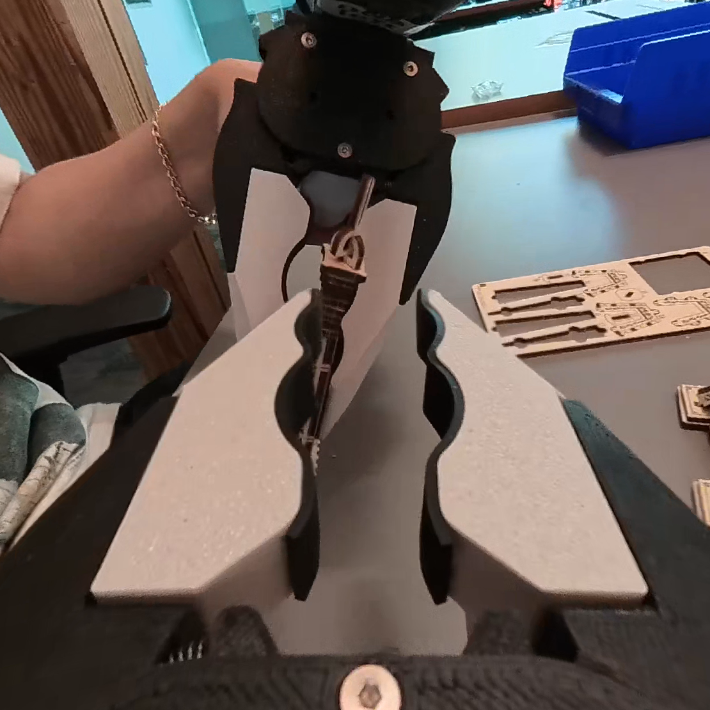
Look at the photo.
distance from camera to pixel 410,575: 8.2 inches
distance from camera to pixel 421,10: 5.6 inches
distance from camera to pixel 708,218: 15.2 inches
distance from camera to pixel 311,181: 8.4 inches
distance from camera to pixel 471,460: 3.2 inches
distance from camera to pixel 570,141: 23.6 inches
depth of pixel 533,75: 32.8 inches
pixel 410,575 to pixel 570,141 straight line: 22.5 inches
